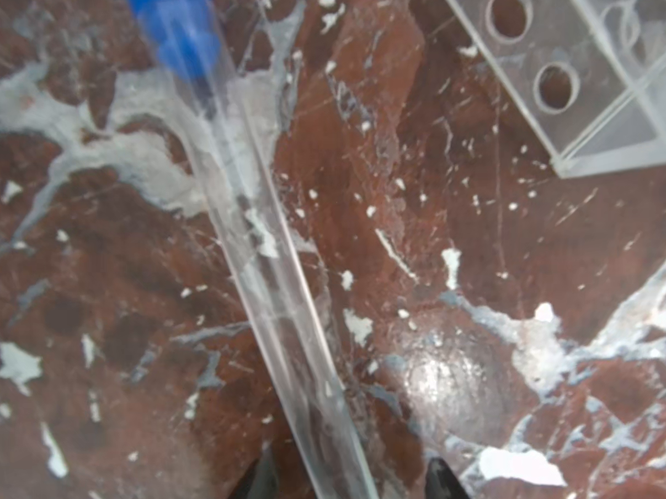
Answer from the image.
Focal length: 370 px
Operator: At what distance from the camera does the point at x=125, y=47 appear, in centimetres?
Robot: 8.7 cm
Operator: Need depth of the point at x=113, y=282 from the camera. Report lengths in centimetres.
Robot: 9.1 cm
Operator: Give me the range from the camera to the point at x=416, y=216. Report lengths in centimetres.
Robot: 9.4 cm
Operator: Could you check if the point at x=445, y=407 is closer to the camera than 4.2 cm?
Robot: nope
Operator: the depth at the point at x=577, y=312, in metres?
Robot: 0.098 m
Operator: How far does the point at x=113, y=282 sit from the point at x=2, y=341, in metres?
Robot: 0.029 m
